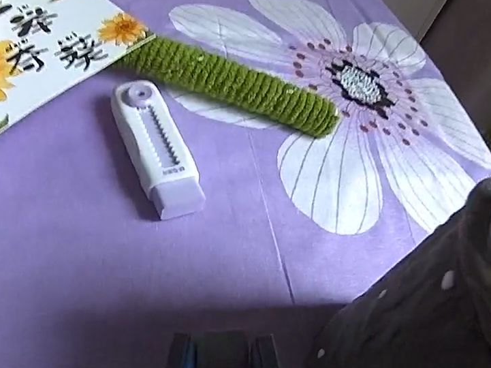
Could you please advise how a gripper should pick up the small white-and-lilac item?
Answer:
Grip it gently across its narrow sides.
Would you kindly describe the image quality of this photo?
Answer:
The photo is somewhat soft and grainy, with dim shadows towards the bottom.
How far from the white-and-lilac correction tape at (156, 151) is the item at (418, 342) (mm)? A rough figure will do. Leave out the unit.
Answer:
134
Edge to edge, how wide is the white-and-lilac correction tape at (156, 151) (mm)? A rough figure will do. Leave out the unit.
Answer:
25
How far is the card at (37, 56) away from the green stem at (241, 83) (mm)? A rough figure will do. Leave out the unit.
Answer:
106
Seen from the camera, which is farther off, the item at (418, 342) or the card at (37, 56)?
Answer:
card
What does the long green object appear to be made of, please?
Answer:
Yarn or a similar knitted fibre
